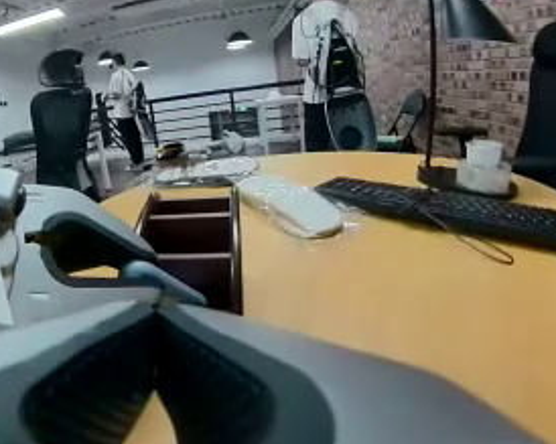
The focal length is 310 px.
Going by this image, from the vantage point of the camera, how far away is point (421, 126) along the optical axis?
8.758ft

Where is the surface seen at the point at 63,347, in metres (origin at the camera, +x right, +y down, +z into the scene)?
(-0.052, 0.036, 0.067)

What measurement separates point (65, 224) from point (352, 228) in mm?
444

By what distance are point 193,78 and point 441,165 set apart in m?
4.682

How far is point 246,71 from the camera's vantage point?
4717 millimetres

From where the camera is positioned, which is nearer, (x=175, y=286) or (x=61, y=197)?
(x=61, y=197)

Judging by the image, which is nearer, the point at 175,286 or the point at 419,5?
the point at 175,286

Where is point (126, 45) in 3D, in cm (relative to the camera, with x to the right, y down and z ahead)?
(-235.1, -292.2, 407.1)

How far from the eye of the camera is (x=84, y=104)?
1.193 metres

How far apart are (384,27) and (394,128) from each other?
3.405 ft

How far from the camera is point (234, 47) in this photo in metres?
4.507

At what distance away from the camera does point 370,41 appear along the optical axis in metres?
3.224

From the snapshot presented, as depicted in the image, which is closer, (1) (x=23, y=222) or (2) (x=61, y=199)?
(1) (x=23, y=222)

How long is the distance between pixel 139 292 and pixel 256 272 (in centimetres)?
24.1

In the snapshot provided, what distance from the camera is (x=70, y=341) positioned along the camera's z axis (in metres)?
0.070

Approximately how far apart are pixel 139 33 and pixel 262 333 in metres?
5.465

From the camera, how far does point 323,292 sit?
1.259 ft

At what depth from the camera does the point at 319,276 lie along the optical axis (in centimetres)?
41.3

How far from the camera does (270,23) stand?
4514mm

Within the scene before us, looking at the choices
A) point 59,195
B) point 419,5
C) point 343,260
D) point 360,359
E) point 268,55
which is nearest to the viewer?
point 360,359

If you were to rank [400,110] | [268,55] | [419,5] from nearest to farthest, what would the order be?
[419,5]
[400,110]
[268,55]

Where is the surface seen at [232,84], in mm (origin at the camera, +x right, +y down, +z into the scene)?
(-651, -2255, 4735)

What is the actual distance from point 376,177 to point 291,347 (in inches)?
27.91
